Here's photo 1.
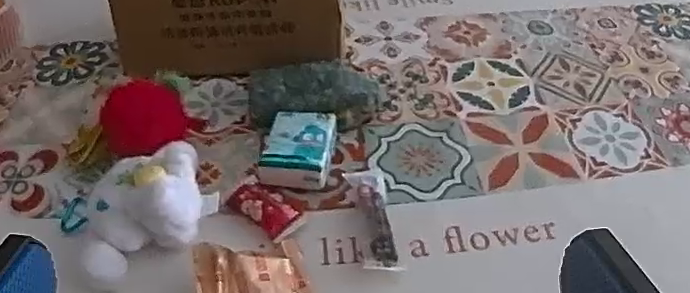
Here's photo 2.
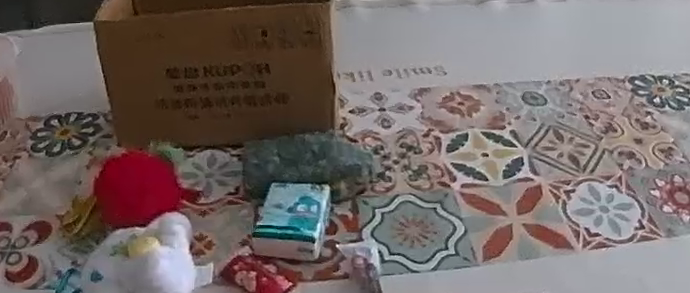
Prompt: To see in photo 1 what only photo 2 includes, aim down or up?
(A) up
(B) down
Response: (A) up

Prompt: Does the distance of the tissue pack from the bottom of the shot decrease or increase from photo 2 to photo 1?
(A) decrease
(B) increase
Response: (B) increase

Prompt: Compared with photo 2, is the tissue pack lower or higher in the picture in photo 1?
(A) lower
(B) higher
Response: (B) higher

